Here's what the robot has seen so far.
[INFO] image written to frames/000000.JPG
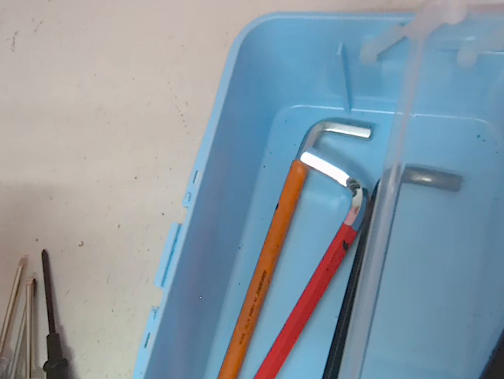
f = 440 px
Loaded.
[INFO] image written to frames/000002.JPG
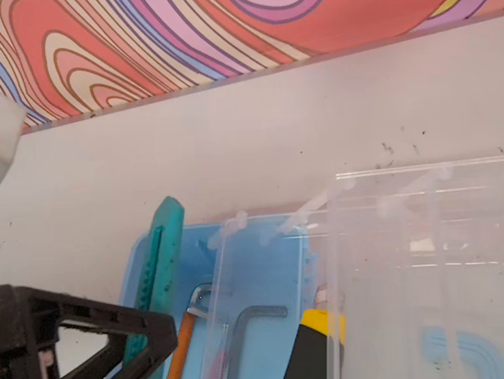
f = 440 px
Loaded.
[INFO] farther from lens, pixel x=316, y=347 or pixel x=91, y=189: pixel x=91, y=189
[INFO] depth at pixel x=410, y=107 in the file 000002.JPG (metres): 0.493
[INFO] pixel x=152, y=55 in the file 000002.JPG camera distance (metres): 0.629
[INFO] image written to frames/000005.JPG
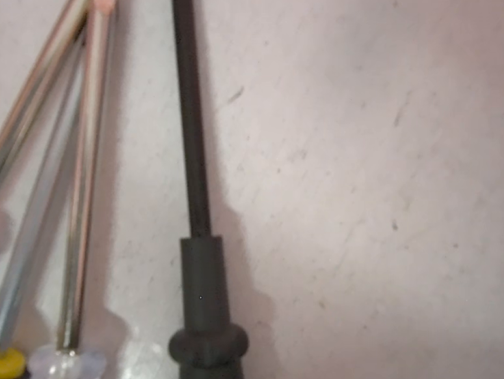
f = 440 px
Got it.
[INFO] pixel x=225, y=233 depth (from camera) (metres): 0.094
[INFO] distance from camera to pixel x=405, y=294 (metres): 0.092
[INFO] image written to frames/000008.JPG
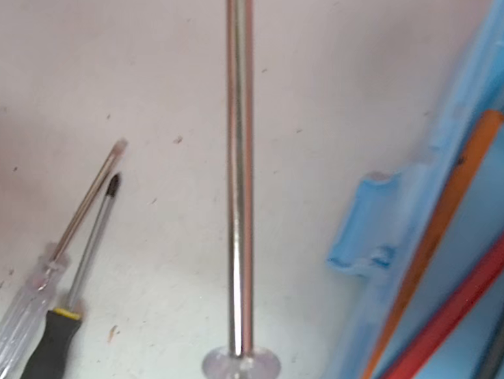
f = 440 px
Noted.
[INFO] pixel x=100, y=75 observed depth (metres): 0.264
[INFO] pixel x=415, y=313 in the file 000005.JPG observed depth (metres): 0.092
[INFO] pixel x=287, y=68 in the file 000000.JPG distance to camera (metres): 0.277
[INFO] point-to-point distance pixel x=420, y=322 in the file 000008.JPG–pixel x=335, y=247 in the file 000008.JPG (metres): 0.058
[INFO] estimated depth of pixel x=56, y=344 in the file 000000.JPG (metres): 0.280
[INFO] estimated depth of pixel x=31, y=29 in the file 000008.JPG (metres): 0.272
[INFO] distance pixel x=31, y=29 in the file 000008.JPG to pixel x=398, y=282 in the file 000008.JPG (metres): 0.248
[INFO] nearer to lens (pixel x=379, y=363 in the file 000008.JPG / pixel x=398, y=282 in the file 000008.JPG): pixel x=398, y=282 in the file 000008.JPG
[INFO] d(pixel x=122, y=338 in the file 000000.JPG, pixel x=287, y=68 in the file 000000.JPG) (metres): 0.194
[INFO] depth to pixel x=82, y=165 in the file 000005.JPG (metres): 0.091
